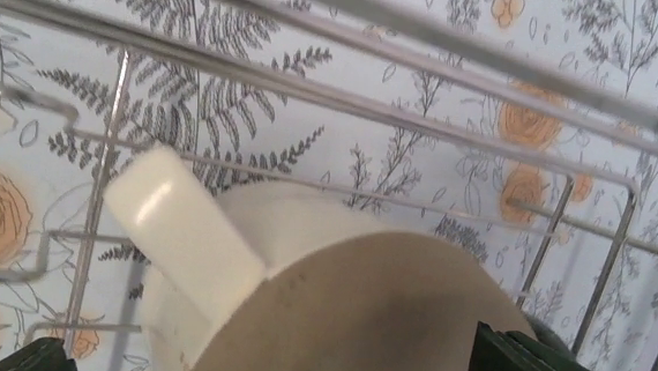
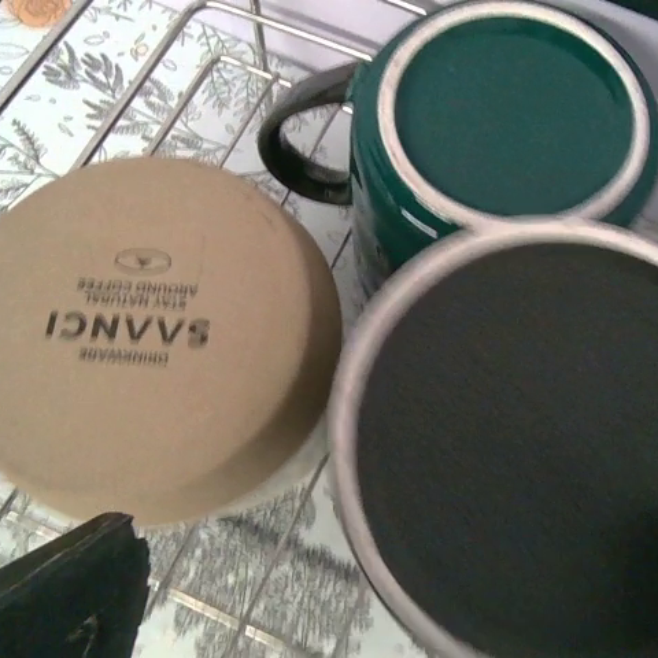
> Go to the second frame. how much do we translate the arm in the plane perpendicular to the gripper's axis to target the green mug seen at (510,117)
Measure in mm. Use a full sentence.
The gripper is lined up with the green mug seen at (510,117) once it moves 20 mm right and 58 mm up.
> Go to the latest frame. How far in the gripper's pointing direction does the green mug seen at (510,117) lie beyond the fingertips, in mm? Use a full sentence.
Depth-wise, along the approach, the green mug seen at (510,117) lies in front of the fingers by 85 mm.
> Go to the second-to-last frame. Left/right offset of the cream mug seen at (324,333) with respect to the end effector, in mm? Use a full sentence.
The arm's lateral step to align the jaws with the cream mug seen at (324,333) is 8 mm right.
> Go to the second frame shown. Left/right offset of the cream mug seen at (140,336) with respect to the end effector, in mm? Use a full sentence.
For the fingers to line up with the cream mug seen at (140,336), the hand should shift 65 mm left.
